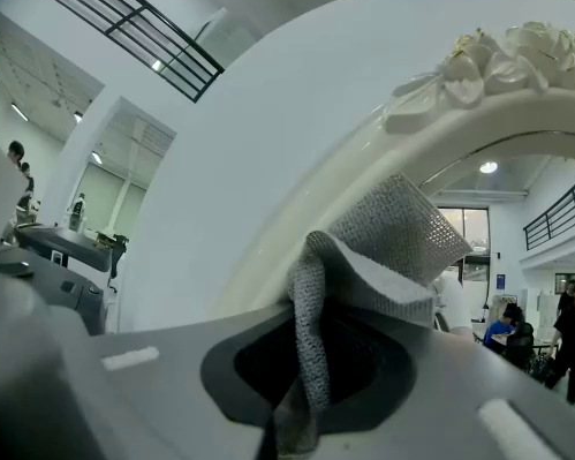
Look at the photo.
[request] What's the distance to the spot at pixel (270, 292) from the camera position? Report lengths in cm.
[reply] Approximately 9.8 cm
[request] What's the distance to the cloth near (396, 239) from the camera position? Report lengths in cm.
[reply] Approximately 8.9 cm
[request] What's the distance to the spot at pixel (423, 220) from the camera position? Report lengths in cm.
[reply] Approximately 8.3 cm
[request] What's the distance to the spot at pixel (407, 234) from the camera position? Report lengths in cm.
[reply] Approximately 8.7 cm
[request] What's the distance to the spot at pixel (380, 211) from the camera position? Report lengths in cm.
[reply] Approximately 9.0 cm
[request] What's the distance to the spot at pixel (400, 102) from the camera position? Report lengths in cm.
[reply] Approximately 7.3 cm
